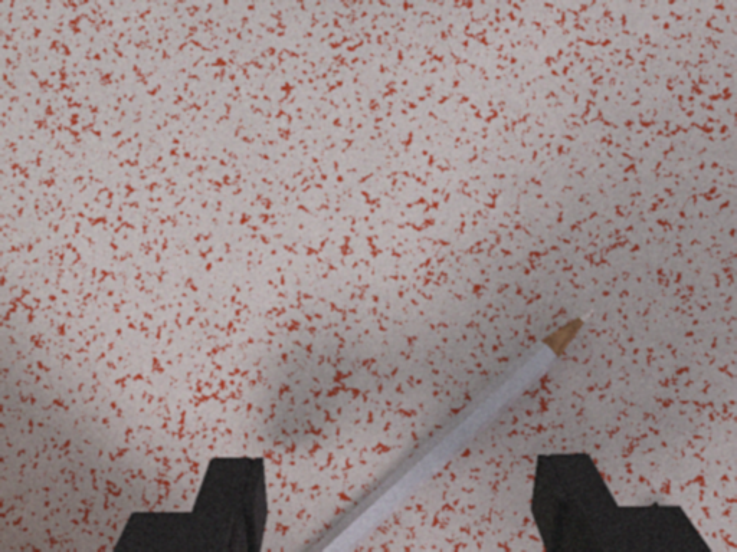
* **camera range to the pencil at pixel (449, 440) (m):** 0.16
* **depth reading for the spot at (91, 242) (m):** 0.18
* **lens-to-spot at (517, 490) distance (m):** 0.16
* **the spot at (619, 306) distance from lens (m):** 0.16
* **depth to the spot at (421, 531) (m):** 0.16
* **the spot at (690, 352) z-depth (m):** 0.16
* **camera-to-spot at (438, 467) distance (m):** 0.16
